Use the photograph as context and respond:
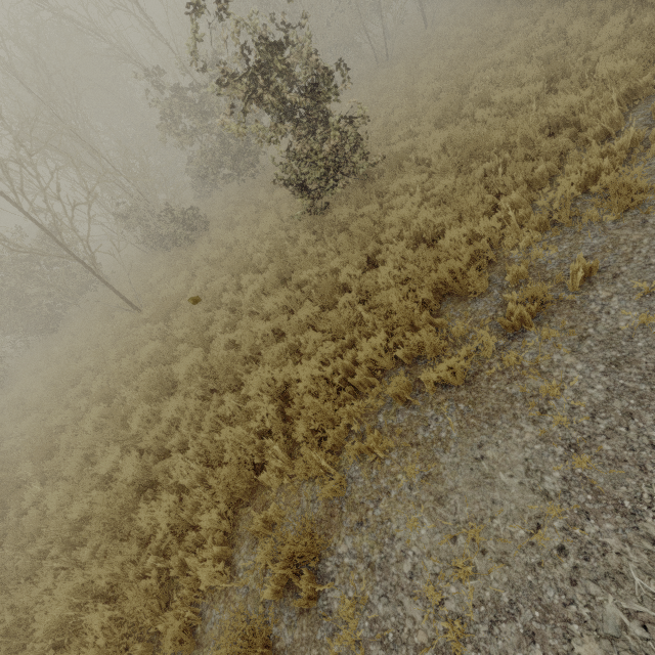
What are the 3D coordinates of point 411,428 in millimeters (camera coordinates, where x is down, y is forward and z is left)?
(1219, 3961, -1021)

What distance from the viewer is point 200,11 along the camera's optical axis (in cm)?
557

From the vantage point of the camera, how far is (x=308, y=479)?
14.0 feet

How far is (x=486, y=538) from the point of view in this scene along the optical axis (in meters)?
2.92

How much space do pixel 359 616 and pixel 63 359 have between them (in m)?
15.0

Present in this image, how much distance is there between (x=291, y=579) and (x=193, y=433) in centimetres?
331

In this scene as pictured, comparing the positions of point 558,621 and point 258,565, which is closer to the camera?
point 558,621

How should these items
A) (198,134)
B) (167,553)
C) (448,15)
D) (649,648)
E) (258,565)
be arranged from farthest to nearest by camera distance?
(448,15) > (198,134) > (167,553) > (258,565) > (649,648)

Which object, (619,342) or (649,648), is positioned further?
(619,342)

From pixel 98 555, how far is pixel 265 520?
3529 millimetres

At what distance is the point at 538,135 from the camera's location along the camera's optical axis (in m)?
6.14

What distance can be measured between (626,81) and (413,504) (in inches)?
318

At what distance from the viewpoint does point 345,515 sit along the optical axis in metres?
3.69

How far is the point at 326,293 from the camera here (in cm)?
658

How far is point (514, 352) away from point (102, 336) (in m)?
14.1

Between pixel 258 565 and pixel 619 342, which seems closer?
pixel 619 342

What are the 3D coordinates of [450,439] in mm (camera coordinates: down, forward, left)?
(1245, 3639, -1370)

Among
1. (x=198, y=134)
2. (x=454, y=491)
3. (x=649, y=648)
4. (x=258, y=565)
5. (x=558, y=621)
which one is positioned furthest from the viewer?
(x=198, y=134)

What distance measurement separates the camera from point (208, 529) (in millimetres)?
4383

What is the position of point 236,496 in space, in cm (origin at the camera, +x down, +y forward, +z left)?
(238, 461, 127)

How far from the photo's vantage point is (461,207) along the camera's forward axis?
5910 millimetres

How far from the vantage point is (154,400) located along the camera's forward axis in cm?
730

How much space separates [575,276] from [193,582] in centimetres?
590
